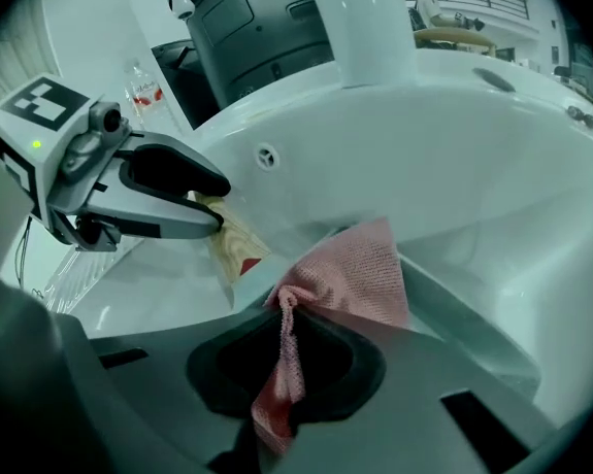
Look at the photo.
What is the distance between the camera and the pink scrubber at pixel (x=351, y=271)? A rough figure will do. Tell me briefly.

In camera coordinates, the pink scrubber at pixel (x=351, y=271) has a depth of 120 millimeters.

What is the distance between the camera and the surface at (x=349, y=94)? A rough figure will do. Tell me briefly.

In camera coordinates, the surface at (x=349, y=94) has a depth of 67 millimeters.

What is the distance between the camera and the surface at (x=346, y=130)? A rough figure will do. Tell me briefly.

In camera coordinates, the surface at (x=346, y=130) has a depth of 81 millimeters.

